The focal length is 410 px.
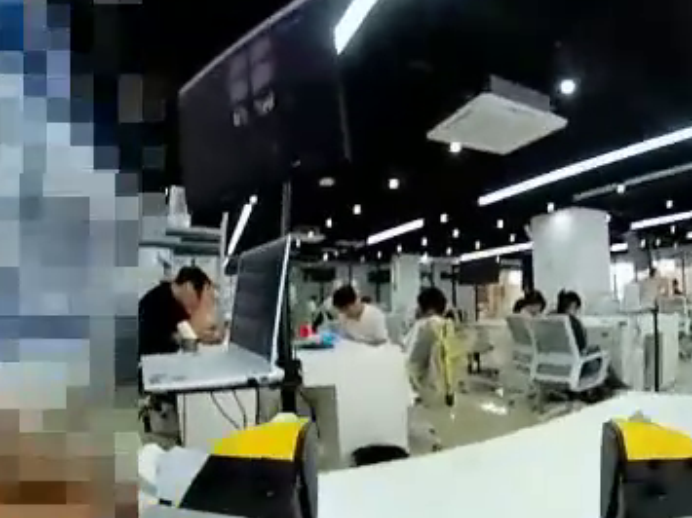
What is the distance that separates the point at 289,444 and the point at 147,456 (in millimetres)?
364

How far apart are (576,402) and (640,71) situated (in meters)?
2.79

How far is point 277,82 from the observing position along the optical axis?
76.7 centimetres

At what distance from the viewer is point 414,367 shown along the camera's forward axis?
8.320 feet

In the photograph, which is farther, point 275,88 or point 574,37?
point 574,37

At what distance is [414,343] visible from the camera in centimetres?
257.5

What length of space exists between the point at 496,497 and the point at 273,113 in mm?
773

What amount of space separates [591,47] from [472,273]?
123.97 inches

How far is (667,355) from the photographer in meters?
2.94

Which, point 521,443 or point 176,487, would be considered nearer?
point 176,487

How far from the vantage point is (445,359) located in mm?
2494

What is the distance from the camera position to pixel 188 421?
1.73m

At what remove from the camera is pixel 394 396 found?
2152mm

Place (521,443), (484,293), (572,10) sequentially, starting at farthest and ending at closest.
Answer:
(484,293) > (572,10) > (521,443)

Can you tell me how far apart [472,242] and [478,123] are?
2.12 meters

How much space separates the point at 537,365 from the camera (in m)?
2.88

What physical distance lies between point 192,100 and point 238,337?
622 mm

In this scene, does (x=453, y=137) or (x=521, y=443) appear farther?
(x=453, y=137)

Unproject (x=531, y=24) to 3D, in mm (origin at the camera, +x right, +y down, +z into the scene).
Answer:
(1158, -1606, 2225)

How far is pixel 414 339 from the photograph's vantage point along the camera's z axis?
8.472 ft

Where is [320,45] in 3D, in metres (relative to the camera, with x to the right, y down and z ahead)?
(-0.066, -0.386, 0.684)

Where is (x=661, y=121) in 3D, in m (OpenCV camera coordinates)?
(2.985, -1.363, 2.934)

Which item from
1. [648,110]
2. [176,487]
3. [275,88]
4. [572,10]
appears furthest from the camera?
[648,110]
